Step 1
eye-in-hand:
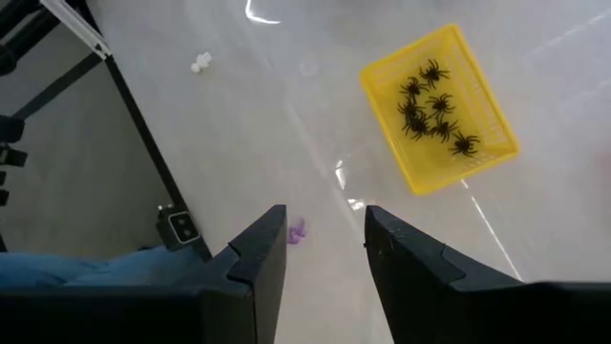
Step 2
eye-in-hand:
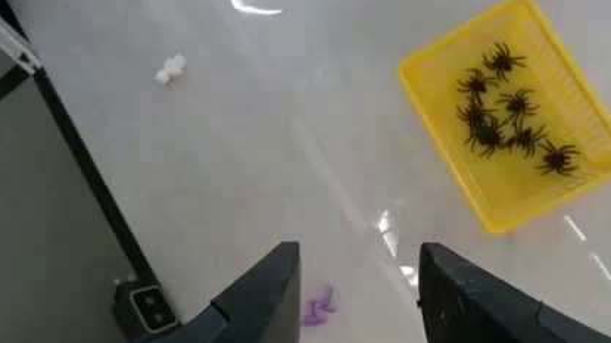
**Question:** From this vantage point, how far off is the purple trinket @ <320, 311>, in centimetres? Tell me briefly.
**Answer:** The depth at the purple trinket @ <320, 311> is 42.8 centimetres.

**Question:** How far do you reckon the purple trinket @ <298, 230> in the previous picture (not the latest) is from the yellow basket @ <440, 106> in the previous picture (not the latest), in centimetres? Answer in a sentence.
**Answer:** Taking depth into account, the purple trinket @ <298, 230> in the previous picture (not the latest) and the yellow basket @ <440, 106> in the previous picture (not the latest) are 23.7 centimetres apart.

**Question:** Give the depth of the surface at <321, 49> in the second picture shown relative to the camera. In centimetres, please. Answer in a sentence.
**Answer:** The surface at <321, 49> in the second picture shown is at a depth of 45.7 centimetres.

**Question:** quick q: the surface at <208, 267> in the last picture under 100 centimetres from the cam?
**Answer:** yes

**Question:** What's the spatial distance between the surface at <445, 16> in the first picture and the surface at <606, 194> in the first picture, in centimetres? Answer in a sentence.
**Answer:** The 3D distance between the surface at <445, 16> in the first picture and the surface at <606, 194> in the first picture comes to 26.7 centimetres.

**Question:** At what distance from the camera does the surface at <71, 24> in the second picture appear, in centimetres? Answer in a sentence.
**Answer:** Measured from the camera, the surface at <71, 24> in the second picture is 55.1 centimetres away.

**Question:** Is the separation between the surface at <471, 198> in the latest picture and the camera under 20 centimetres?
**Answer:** no

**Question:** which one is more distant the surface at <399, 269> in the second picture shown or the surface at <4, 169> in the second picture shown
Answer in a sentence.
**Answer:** Of the surface at <399, 269> in the second picture shown and the surface at <4, 169> in the second picture shown, the one farther from the camera is the surface at <4, 169> in the second picture shown.

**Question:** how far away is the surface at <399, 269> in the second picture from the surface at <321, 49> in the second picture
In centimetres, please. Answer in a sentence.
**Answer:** The real-world distance between the surface at <321, 49> in the second picture and the surface at <399, 269> in the second picture is approximately 21.7 centimetres.

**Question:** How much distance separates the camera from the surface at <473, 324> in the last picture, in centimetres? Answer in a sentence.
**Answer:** Seen from the camera, the surface at <473, 324> in the last picture lies at a depth of 7.7 centimetres.

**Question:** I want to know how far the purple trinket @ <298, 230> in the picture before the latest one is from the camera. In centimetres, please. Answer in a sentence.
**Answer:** The purple trinket @ <298, 230> in the picture before the latest one sits 41.9 centimetres from the camera.

